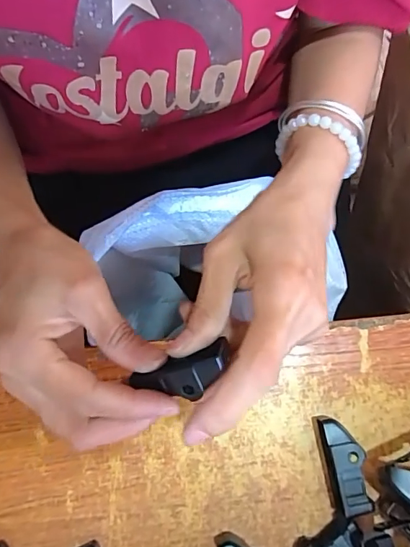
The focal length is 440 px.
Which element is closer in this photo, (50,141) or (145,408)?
(145,408)

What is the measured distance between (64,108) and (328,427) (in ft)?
0.85

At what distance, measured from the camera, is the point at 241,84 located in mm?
274

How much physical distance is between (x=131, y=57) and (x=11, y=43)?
65 mm

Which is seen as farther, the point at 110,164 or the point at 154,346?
the point at 110,164

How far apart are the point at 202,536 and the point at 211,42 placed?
0.930 feet

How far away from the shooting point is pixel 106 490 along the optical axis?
273 millimetres

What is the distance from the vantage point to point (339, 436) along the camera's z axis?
0.26 meters

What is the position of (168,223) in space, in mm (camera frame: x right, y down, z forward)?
(-30, -43, 366)

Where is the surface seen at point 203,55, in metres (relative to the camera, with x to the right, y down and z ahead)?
(-0.001, -0.128, 0.248)

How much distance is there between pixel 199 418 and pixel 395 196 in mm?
376

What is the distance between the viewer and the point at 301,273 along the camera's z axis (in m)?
0.20

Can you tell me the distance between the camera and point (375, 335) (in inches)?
11.20

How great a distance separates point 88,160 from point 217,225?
12.4cm

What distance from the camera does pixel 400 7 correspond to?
0.929 ft

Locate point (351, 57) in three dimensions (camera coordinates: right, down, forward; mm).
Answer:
(106, -156, 302)

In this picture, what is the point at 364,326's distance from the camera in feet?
0.94

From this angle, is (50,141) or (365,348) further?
(50,141)

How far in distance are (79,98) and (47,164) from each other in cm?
10.2

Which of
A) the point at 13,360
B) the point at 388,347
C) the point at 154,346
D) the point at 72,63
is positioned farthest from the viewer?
the point at 388,347

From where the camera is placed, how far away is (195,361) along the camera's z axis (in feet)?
0.69

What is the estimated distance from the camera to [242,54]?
0.25 meters

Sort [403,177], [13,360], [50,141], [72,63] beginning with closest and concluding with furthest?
[13,360], [72,63], [50,141], [403,177]
